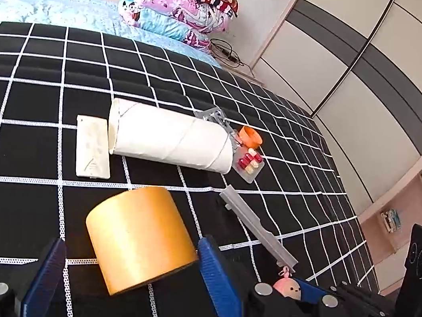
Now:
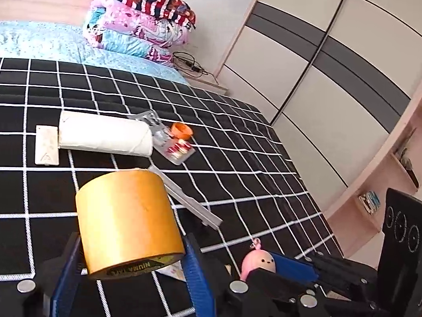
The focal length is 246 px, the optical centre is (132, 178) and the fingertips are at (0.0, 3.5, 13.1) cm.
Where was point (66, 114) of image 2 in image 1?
[119, 104]
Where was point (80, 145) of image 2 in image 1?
[144, 153]
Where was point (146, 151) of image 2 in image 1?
[226, 166]
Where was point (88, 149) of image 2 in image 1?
[152, 159]
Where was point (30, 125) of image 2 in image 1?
[67, 113]
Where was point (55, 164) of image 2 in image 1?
[105, 177]
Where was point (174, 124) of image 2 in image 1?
[243, 127]
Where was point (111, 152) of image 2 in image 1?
[180, 165]
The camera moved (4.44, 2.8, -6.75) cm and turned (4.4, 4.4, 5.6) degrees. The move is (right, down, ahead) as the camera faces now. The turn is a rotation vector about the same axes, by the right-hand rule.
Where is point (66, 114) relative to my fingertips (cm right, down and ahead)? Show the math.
Match in image 1: (119, 104)
Lens distortion: too large to triangulate
Depth by eye ≈ 24.4 cm
Right of the camera ≈ -6.9 cm
Down from the camera ≈ -6.6 cm
From the fingertips = (right, down, depth) − fingertips = (-6.9, -6.6, 24.4) − (0.0, 3.5, 13.1) = (-6.9, -10.1, 11.3) cm
Is that point where the fingertips would close? no
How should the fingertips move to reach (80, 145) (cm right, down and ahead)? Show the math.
Match in image 1: (144, 153)
Lens distortion: small
With the camera's turn undone = (144, 153) rotated by (-4.4, -4.4, -5.6) degrees = (124, 172)
Disparity in x = 124 − 80 = 44 px
Pixels from centre = 124 − 132 = -8 px
Depth = (focal length × move right − pixels from centre × move ahead) / disparity = (246 × 4.44 − (-8) × (-6.75)) / 44 = (1092.24 − 54) / 44 = 1038.24 / 44 = 23.6 cm
Right of the camera = (x − centre x) × depth / focal length = (80 − 132) × 23.6 / 246 = -5.0 cm
Down from the camera = (y − centre y) × depth / focal length = (145 − 178) × 23.6 / 246 = -3.2 cm
From the fingertips = (right, down, depth) − fingertips = (-5.0, -3.2, 23.6) − (0.0, 3.5, 13.1) = (-5.0, -6.7, 10.5) cm
Is that point where the fingertips would close? no
